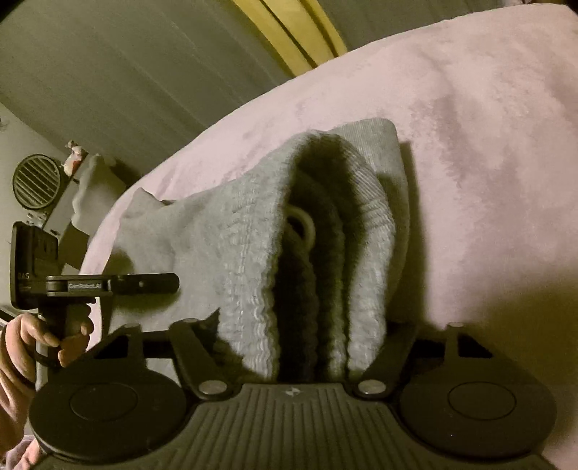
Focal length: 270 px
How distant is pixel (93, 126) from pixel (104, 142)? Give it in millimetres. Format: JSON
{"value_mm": 140}
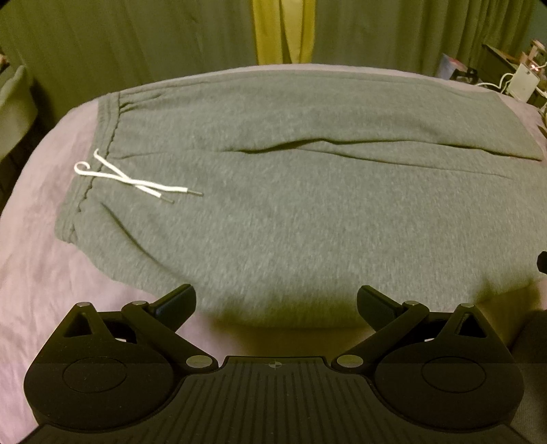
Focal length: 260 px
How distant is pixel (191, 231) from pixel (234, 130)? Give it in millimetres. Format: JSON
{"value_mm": 158}
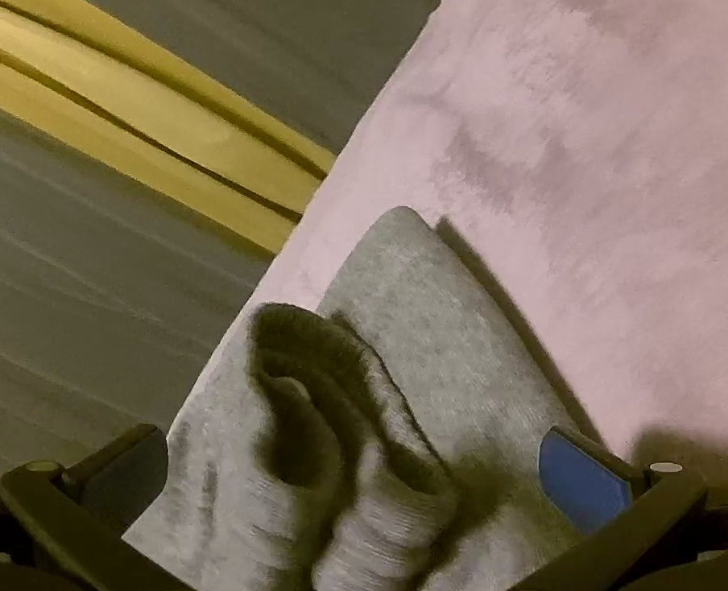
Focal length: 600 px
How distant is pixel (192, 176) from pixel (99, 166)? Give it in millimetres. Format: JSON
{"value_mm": 184}
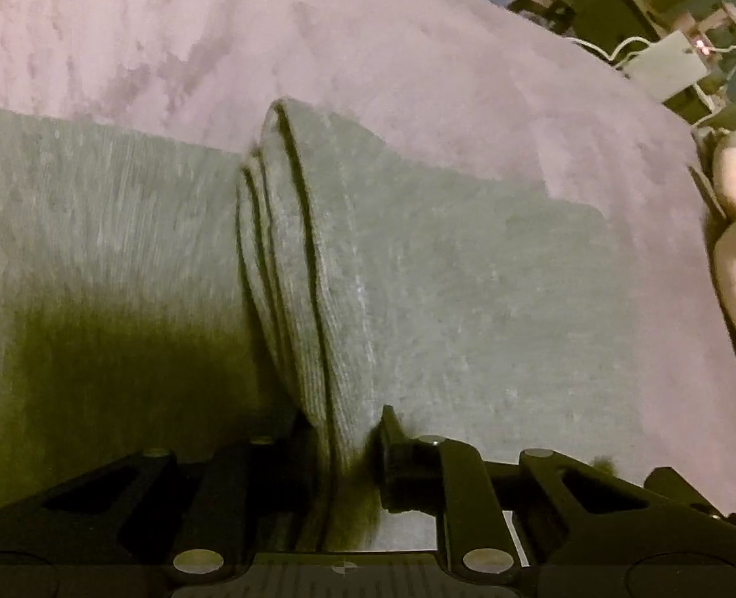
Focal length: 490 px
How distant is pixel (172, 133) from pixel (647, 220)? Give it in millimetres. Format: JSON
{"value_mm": 403}
